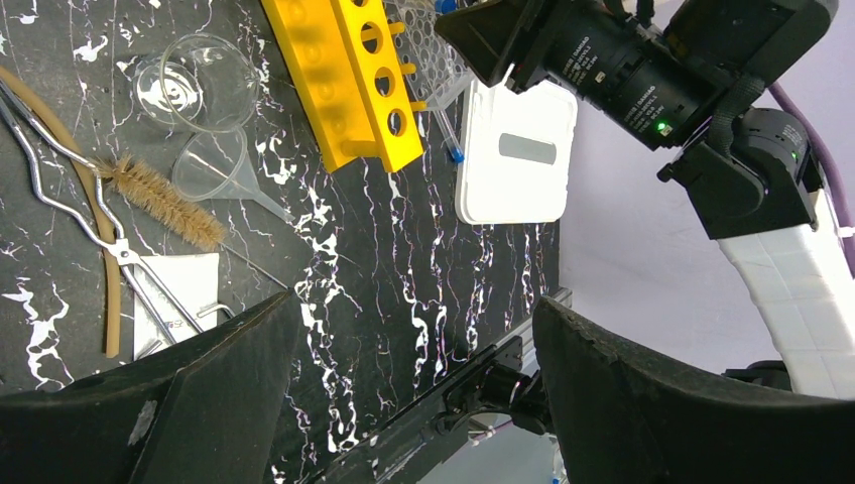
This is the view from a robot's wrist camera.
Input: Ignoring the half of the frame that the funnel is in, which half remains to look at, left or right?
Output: Right.
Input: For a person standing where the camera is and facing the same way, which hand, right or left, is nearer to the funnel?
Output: Left.
